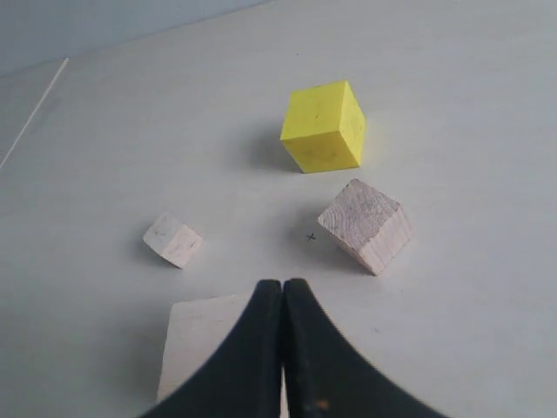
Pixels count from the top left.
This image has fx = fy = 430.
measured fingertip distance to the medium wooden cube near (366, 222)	218 millimetres.
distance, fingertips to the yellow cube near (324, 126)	283 millimetres.
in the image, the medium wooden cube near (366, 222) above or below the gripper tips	Above.
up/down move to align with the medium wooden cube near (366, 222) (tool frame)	Down by 62 millimetres.
